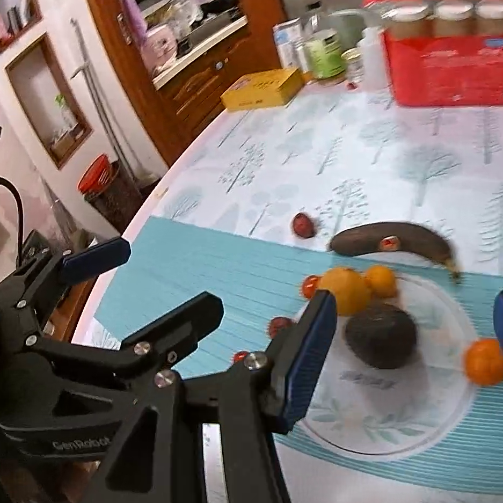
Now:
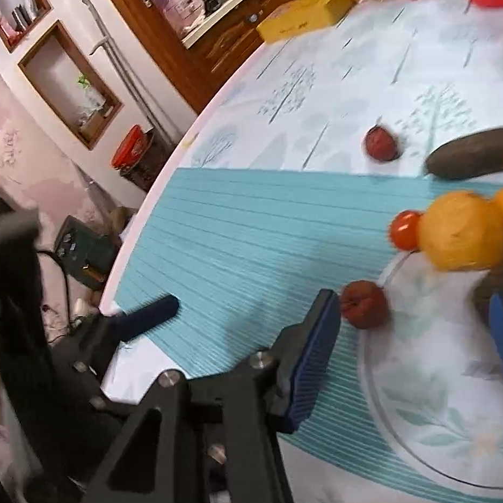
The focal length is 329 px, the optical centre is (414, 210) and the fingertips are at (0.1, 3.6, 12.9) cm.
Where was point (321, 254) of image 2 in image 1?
[258, 298]
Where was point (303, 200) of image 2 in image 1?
[248, 259]
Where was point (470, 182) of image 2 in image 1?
[357, 258]
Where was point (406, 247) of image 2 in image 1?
[310, 298]
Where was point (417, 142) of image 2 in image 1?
[328, 225]
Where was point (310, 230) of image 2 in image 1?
[251, 281]
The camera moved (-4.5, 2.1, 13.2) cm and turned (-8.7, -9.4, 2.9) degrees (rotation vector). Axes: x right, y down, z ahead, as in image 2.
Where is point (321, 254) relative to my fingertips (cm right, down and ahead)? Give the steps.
Same point in image 1: (258, 298)
Lens distortion: too large to triangulate
Depth by eye ≈ 25.2 cm
Right of the camera ≈ -7.4 cm
Down from the camera ≈ 3.5 cm
From the fingertips = (right, down, depth) − fingertips = (-7.4, 3.5, 25.2) − (0.1, 3.6, 12.9) = (-7.5, -0.1, 12.3) cm
Is that point where the fingertips would close? no
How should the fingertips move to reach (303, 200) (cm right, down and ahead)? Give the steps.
Same point in image 1: (248, 259)
Lens distortion: too large to triangulate
Depth by eye ≈ 28.9 cm
Right of the camera ≈ -10.2 cm
Down from the camera ≈ -0.9 cm
From the fingertips = (right, down, depth) − fingertips = (-10.2, -0.9, 28.9) − (0.1, 3.6, 12.9) = (-10.3, -4.5, 16.0) cm
Is that point where the fingertips would close? no
